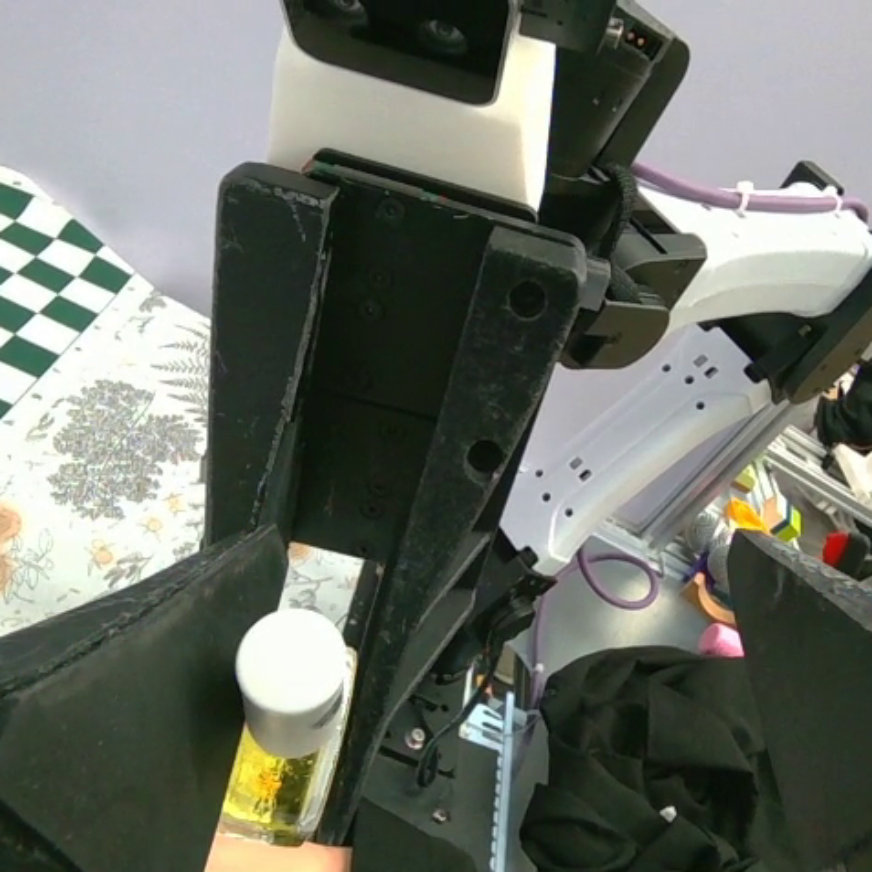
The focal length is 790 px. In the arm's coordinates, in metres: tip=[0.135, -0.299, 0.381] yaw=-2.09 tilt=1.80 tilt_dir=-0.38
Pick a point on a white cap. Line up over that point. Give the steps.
White cap: at (293, 666)
Where the gripper would land: (447, 603)
Offset right in the image ≈ -0.029 m
Offset up in the image ≈ -0.035 m
Image right, in the arm's axes = (cos(yaw), sin(yaw)) = (cos(-2.09), sin(-2.09)) = (-0.496, -0.868)
Image up, in the arm's axes = (-sin(yaw), cos(yaw)) = (0.868, -0.496)
Move = offset right · image right + offset up · image up = -0.029 · (-0.496, -0.868) + (-0.035) · (0.868, -0.496) = (-0.016, 0.043) m
New position = tip + move = (0.135, -0.299) + (-0.016, 0.043) = (0.119, -0.256) m
Length of the move = √((-0.016)² + 0.043²) = 0.046 m
Already lined up (within 0.02 m)? 0.046 ≥ 0.02, so no
